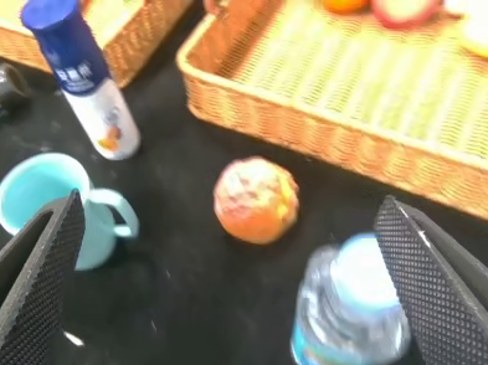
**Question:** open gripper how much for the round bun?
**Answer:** The round bun: about 7.7cm.

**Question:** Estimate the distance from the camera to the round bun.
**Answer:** Around 34.5cm.

